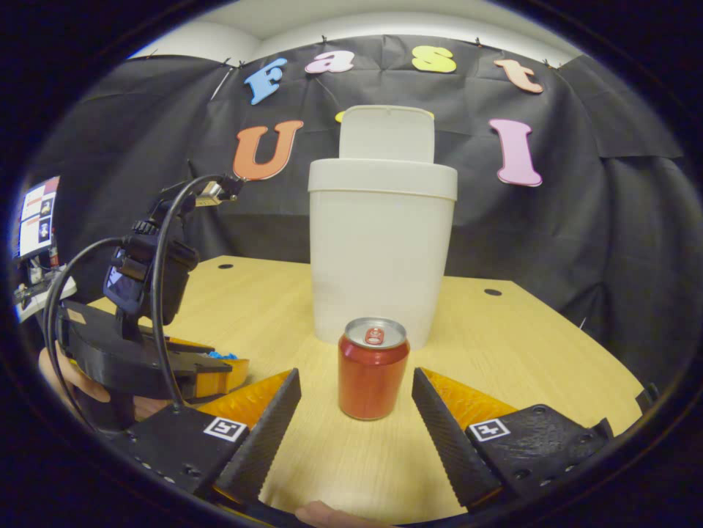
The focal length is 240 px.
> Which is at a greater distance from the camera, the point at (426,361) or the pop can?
Of the point at (426,361) and the pop can, the one farther from the camera is the point at (426,361).
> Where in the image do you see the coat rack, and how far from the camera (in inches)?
The camera can't see the coat rack from here.
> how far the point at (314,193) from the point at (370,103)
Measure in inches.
The 3D distance between the point at (314,193) and the point at (370,103) comes to 28.2 inches.
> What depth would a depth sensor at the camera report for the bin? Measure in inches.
The range from the camera to the bin is 11.6 inches.
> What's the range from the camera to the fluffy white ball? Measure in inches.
There isn't a fluffy white ball in this view.
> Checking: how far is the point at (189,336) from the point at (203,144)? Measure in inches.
distance from the point at (189,336) to the point at (203,144) is roughly 40.8 inches
